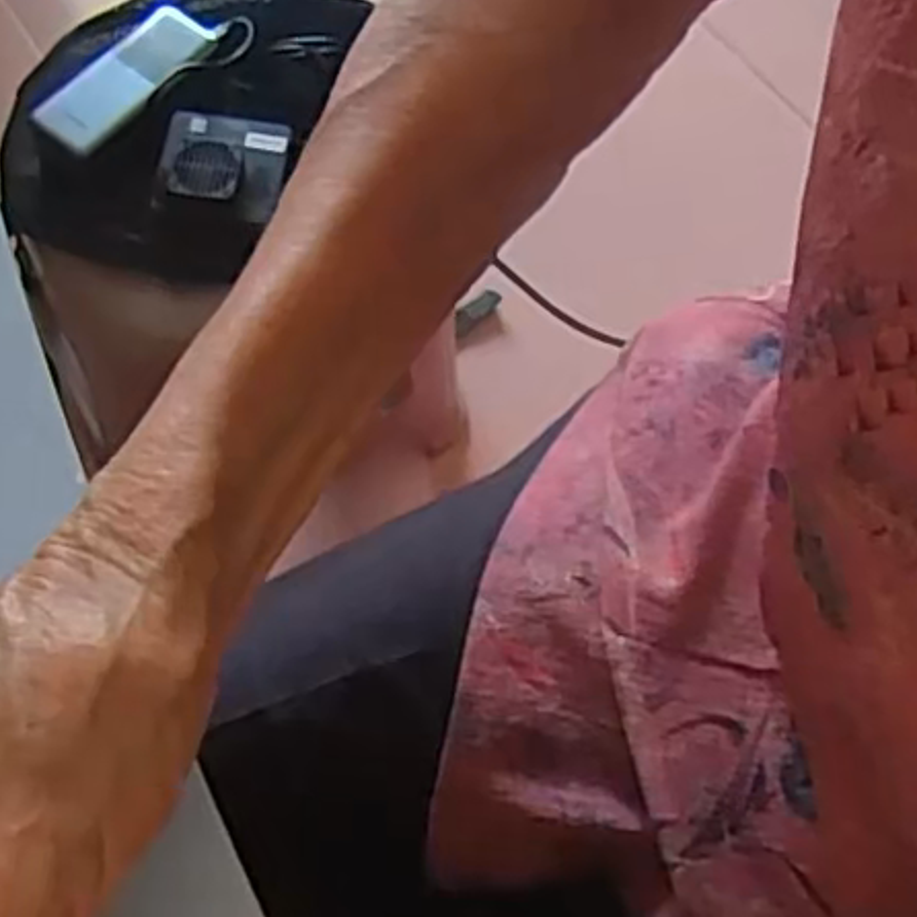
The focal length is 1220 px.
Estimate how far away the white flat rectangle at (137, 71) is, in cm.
79.1
